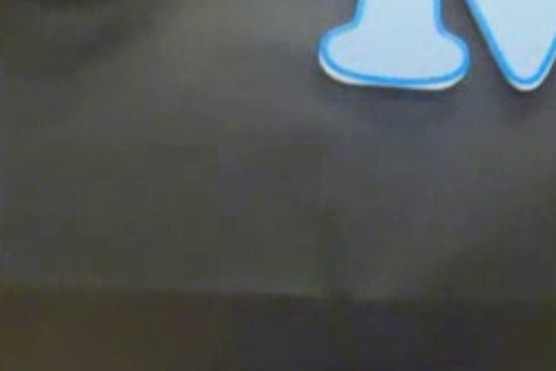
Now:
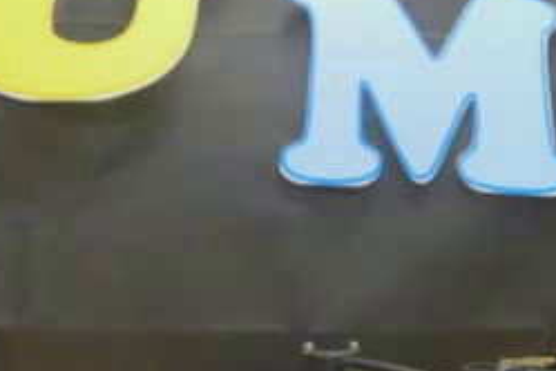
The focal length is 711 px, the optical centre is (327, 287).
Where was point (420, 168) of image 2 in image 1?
[523, 69]
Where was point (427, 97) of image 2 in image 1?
out of view
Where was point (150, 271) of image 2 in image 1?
[131, 207]
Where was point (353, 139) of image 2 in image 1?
[428, 25]
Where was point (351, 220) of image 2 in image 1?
[422, 137]
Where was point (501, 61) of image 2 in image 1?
out of view
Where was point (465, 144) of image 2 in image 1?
out of view
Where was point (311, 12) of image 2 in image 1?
out of view
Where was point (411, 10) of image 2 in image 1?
out of view
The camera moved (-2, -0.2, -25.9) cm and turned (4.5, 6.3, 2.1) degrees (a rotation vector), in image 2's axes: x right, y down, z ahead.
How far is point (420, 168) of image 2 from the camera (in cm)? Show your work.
Same point in image 1: (523, 69)
Lens distortion: too large to triangulate
Depth by eye ≈ 85.7 cm
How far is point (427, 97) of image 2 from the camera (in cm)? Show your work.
Same point in image 1: out of view, so can't triangulate
Depth by eye ≈ 87.1 cm
